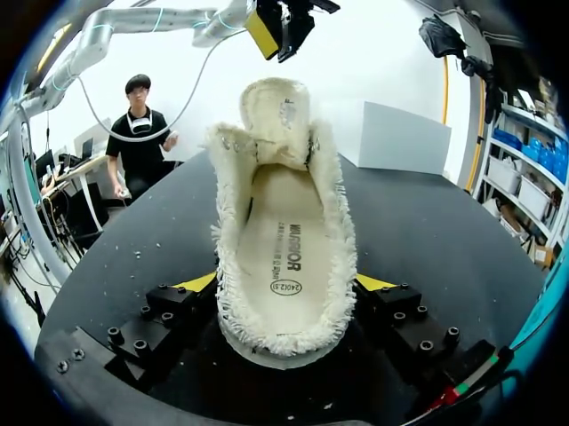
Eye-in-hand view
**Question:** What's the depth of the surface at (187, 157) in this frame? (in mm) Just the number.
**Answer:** 1501

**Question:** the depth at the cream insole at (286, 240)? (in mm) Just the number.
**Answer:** 119

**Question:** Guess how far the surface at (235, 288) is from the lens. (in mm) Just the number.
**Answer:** 77

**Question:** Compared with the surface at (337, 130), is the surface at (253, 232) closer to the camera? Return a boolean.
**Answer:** true

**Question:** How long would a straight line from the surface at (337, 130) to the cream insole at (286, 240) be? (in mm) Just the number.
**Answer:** 445

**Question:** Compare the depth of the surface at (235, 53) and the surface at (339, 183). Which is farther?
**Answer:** surface at (235, 53)

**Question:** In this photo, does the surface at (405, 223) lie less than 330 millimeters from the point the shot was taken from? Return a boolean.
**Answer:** true

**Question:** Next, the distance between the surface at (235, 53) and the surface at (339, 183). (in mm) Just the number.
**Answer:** 1571

